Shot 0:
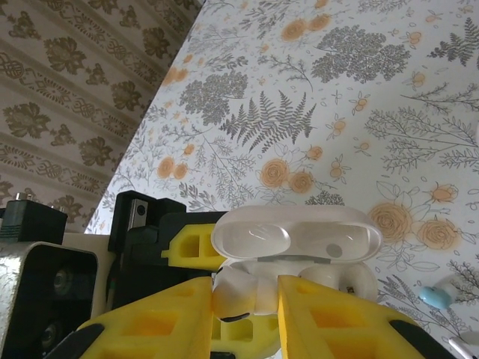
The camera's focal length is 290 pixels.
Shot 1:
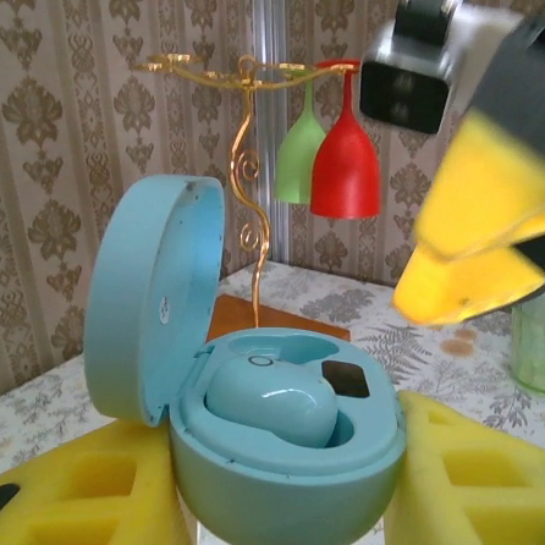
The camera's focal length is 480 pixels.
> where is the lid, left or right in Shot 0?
right
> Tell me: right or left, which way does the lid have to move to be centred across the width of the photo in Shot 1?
right
